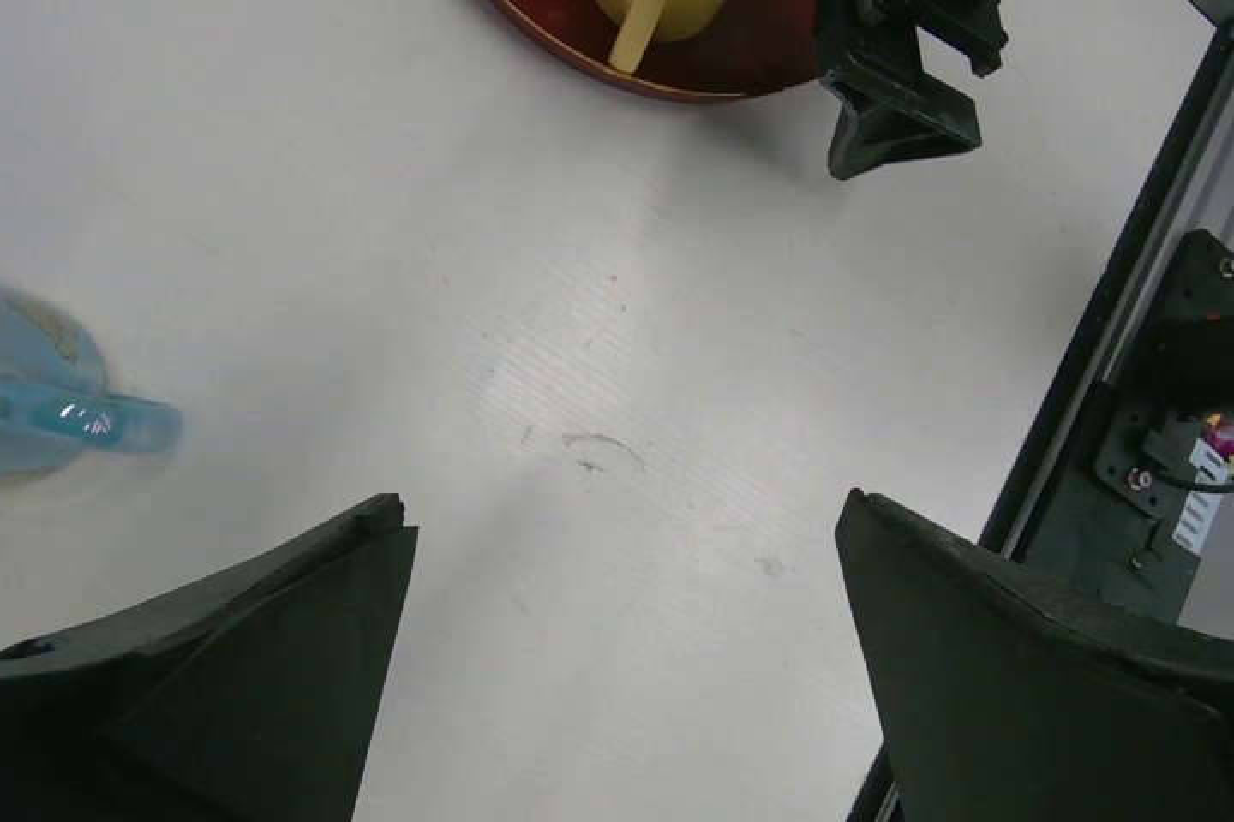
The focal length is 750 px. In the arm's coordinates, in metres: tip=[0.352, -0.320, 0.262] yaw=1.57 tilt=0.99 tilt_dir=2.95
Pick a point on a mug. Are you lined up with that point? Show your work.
Mug: pixel (12, 406)
Going straight down, the gripper lands at: (512, 493)
Error right in the image ≈ -0.169 m
Error up in the image ≈ 0.029 m
Image right, in the arm's axes = (cos(yaw), sin(yaw)) = (cos(1.57), sin(1.57)) = (0.001, 1.000)
Image up, in the arm's axes = (-sin(yaw), cos(yaw)) = (-1.000, 0.001)
Move = error right * image right + error up * image up = -0.169 * (0.001, 1.000) + 0.029 * (-1.000, 0.001) = (-0.029, -0.169) m
New position = tip + move = (0.352, -0.320) + (-0.029, -0.169) = (0.323, -0.489) m
Distance to move = sqrt((-0.029)^2 + (-0.169)^2) = 0.171 m
Lined up (within 0.02 m)? 0.171 >= 0.02, so no
